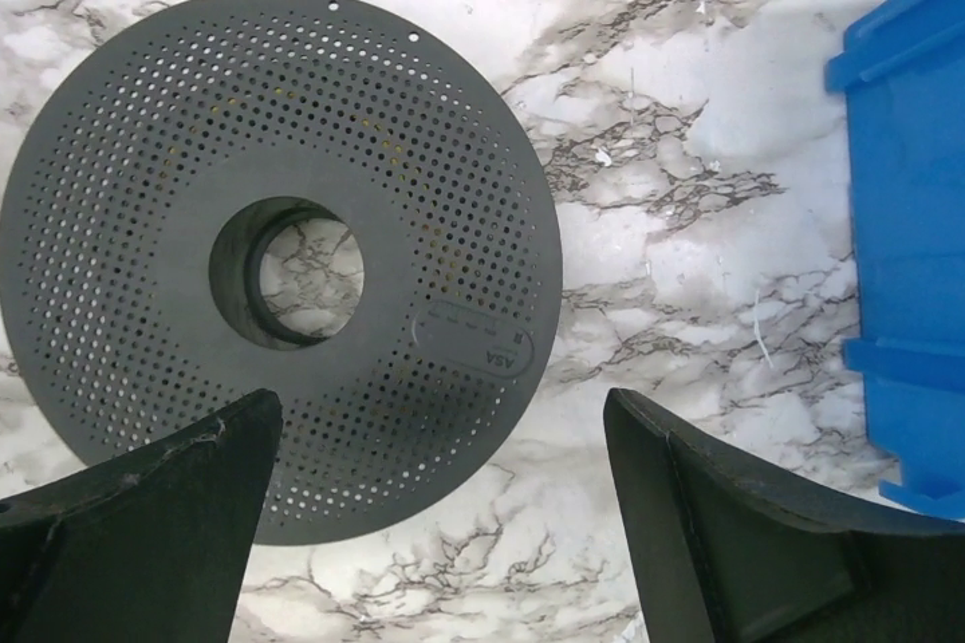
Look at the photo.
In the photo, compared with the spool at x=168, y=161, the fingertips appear lower.
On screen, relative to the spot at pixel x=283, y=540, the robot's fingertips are higher.
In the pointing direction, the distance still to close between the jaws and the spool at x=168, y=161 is 9.5cm.
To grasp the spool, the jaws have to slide left.
